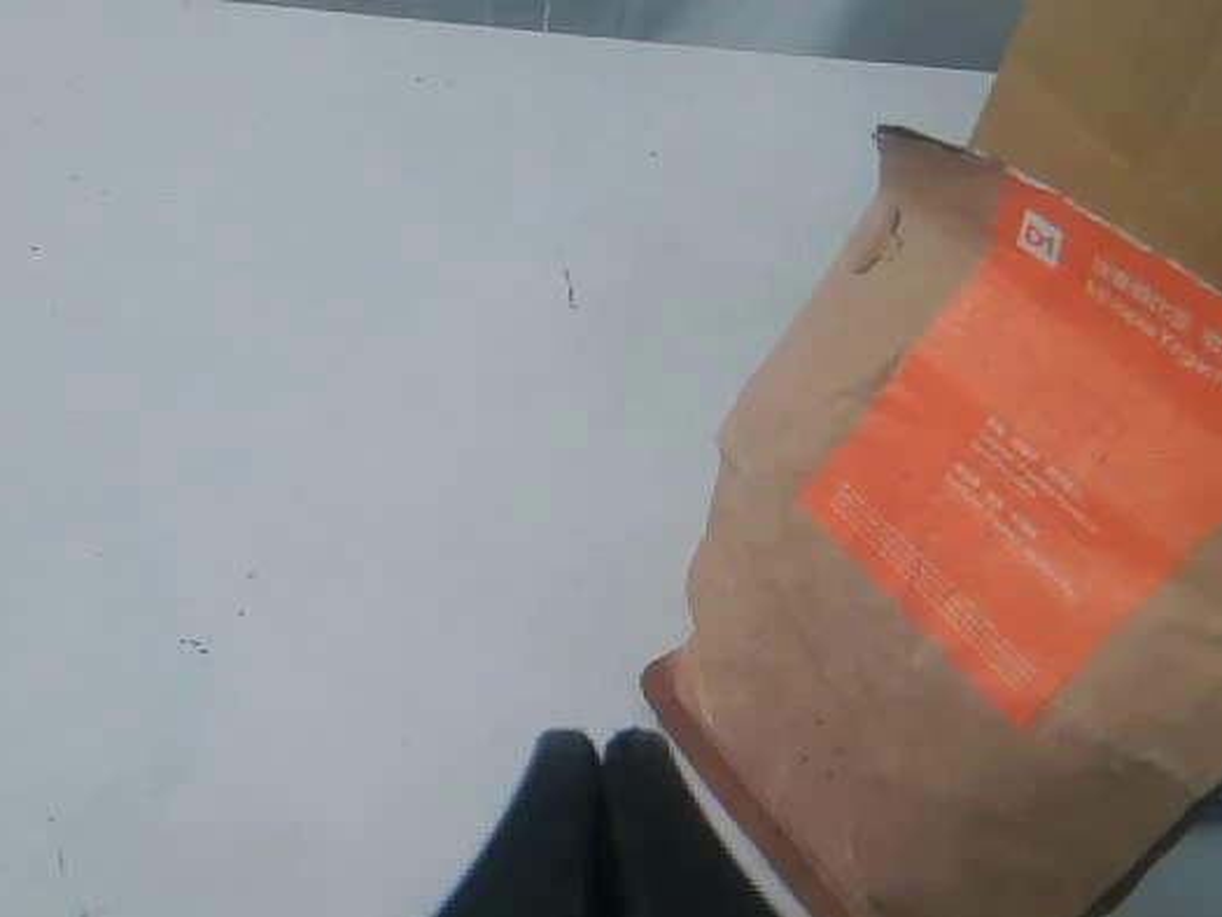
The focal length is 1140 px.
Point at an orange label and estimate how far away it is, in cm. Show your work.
Pixel: (1092, 407)
Edge pixels: (937, 637), (1177, 267)
Size in the image = sqrt((1177 - 937)^2 + (637 - 267)^2) = 441 px
True size: about 8.5 cm
Depth = focal length * true size / size in the image = 1140 * 8.5 / 441 = 22.0 cm
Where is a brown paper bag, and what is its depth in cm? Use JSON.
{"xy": [1015, 589], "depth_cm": 22.8}
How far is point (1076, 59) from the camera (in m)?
0.308
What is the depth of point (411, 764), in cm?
31.1
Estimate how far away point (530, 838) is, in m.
0.092
